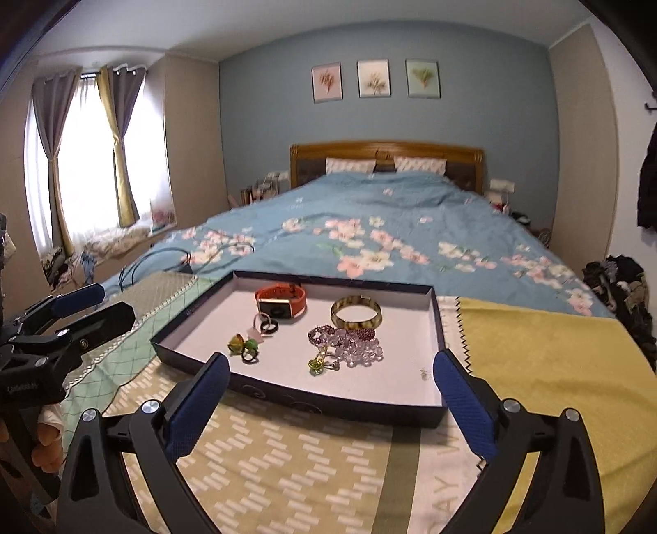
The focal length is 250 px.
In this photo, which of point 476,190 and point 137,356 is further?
point 476,190

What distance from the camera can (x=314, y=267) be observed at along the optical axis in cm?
57.1

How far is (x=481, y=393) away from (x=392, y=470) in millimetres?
115

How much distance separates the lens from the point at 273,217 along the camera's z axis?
112.0 centimetres

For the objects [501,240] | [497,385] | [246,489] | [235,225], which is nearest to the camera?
[246,489]

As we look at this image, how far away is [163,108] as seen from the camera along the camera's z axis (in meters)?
1.57

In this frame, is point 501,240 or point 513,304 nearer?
point 513,304

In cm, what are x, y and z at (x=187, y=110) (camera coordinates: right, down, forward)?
(-147.8, -179.7, 183.2)

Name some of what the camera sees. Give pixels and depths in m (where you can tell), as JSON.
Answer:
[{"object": "yellow cloth", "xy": [554, 362]}, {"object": "box", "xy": [296, 401], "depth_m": 0.185}]

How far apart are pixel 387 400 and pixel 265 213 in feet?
3.93

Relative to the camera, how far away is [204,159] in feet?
7.45

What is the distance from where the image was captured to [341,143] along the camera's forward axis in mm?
2052

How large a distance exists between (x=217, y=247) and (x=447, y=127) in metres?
2.07

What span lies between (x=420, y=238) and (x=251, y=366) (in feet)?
2.50

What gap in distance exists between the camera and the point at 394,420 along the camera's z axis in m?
0.17

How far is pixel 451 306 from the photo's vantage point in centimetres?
30.4

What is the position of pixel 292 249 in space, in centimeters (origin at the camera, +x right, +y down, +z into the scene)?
(-9.6, -9.0, 64.2)

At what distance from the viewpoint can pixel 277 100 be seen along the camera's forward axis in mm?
2052
